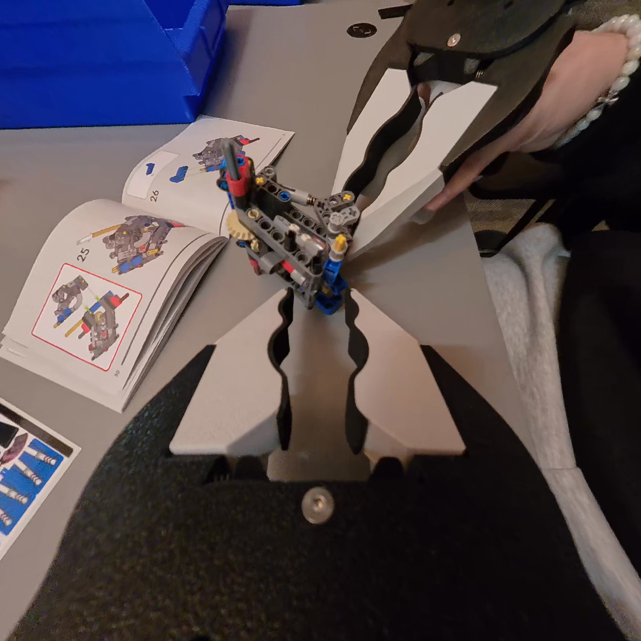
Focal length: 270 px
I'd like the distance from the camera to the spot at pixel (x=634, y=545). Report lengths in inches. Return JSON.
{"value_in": 6.0}
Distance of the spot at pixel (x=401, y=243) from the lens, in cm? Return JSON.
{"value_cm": 20.0}
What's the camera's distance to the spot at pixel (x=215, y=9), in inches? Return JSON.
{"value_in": 10.7}
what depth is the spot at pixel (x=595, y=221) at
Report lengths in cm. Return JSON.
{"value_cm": 24.3}
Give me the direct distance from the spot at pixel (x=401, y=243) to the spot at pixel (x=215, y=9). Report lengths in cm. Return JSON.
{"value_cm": 31.3}
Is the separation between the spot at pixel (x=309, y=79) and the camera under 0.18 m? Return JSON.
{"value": false}
